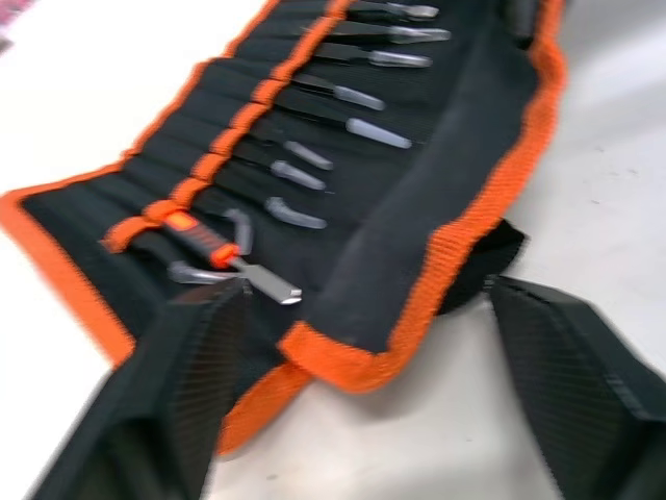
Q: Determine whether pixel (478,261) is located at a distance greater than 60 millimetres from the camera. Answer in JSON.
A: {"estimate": true}
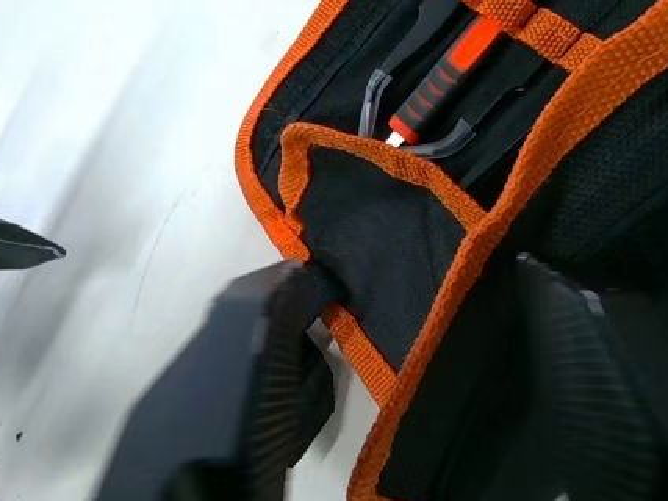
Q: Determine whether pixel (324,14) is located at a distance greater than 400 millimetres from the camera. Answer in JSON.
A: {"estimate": false}
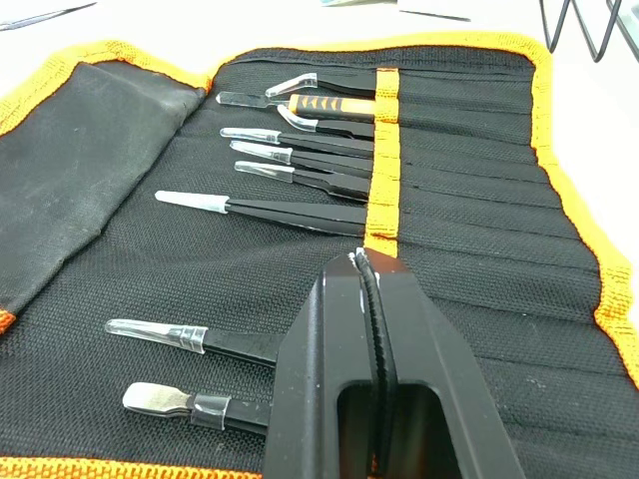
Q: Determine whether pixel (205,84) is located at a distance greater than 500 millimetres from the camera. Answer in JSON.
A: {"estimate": false}
